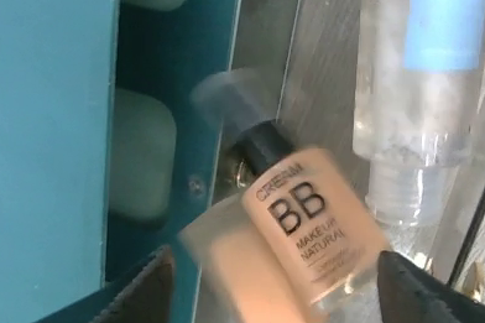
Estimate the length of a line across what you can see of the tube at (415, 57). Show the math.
True size ≈ 3.7 cm
Opposite edges: (359, 54), (482, 62)
Size in pixels = √((482 - 359)² + (62 - 54)²) = 123 px
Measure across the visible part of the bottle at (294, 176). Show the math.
True size ≈ 3.7 cm
Opposite edges: (245, 210), (328, 155)
Size in pixels = √((328 - 245)² + (210 - 155)²) = 100 px
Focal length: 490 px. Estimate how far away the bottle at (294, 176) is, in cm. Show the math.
Depth = focal length × true size / size in pixels = 490 × 3.7 / 100 = 18.1 cm
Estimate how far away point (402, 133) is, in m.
0.153
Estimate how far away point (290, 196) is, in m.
0.173
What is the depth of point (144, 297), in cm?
11.4
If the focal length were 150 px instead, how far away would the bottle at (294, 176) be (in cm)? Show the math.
Depth = focal length × true size / size in pixels = 150 × 3.7 / 100 = 5.5 cm
